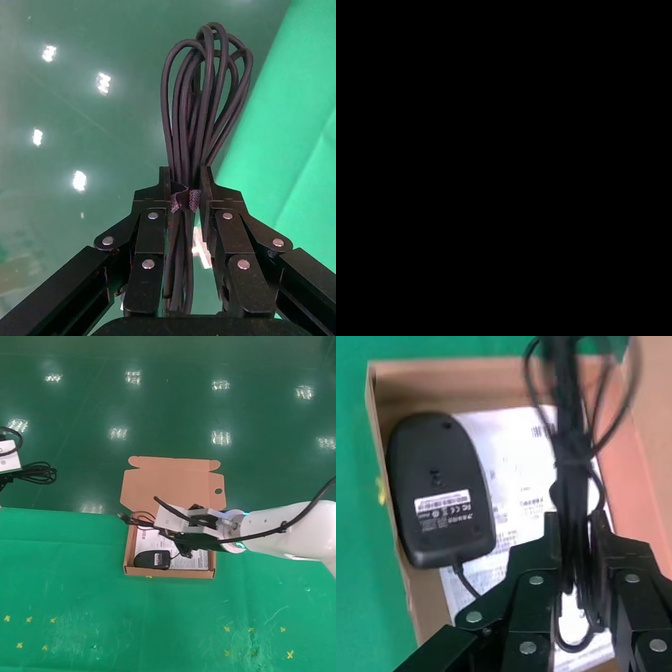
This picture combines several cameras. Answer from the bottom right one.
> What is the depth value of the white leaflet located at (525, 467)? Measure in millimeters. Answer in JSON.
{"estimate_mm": 334}
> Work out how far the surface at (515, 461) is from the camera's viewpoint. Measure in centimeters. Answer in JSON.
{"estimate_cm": 33}
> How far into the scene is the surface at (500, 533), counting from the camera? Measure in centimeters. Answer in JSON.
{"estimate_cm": 31}
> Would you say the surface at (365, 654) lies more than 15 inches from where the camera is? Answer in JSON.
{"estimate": false}
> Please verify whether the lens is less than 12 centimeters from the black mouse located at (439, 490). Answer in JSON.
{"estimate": false}
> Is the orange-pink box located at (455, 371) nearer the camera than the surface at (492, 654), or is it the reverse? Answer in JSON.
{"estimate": "surface at (492, 654)"}
